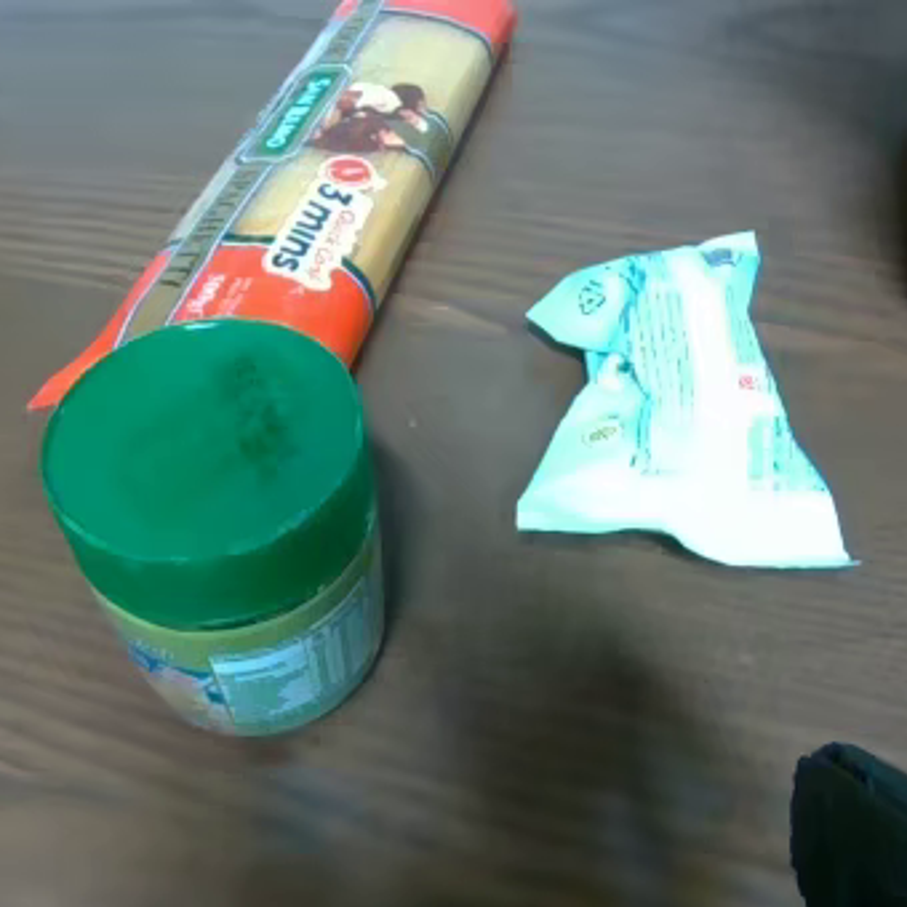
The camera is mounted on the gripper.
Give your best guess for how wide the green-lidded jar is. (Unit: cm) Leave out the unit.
6

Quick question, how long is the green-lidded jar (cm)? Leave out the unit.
9

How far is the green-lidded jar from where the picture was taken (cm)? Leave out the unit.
17

